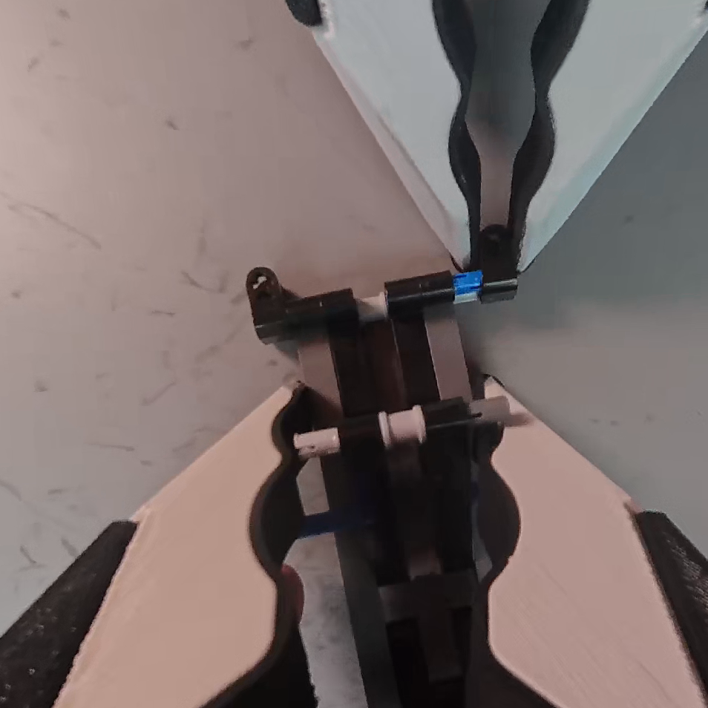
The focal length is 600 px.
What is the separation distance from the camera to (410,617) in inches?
5.37

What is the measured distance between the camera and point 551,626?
69mm

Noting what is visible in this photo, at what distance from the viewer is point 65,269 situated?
162 millimetres

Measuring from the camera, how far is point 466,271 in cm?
15.2

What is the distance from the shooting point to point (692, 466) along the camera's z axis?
150 mm

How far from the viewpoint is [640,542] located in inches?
3.24

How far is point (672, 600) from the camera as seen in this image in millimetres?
72
